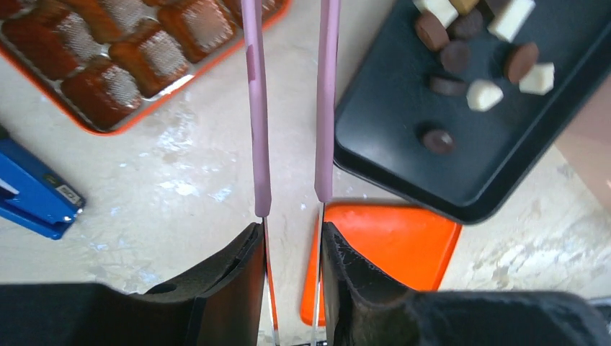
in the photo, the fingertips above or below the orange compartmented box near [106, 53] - Below
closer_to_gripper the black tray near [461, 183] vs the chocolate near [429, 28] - The chocolate
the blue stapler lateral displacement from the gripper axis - Left 227 mm
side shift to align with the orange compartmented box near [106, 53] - Left 132 mm
